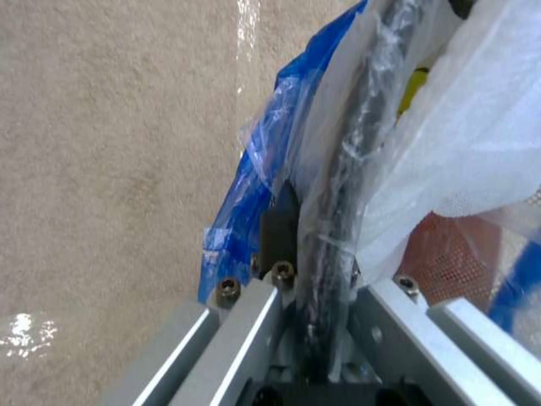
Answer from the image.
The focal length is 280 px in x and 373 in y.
> Which one is closer up, point x=79, y=317 or point x=270, y=221?
[a] point x=270, y=221
[b] point x=79, y=317
[a]
> Determine the distance from point x=114, y=122 to point x=39, y=223.
[a] 12.0 centimeters
[b] 25.6 centimeters
[a]
> How far is point x=39, y=223 from where the picture was taken?
[a] 18.4 centimeters
[b] 30.8 centimeters
[b]
> Compute the depth of point x=114, y=122 in camera coordinates.
[a] 20.5 centimeters
[b] 102.5 centimeters
[c] 60.0 centimeters
[d] 35.1 centimeters
[d]
> So how far away from us is point x=137, y=166 in this picture?
[a] 18.7 centimeters
[b] 69.9 centimeters
[c] 135.3 centimeters
[d] 36.2 centimeters
[d]
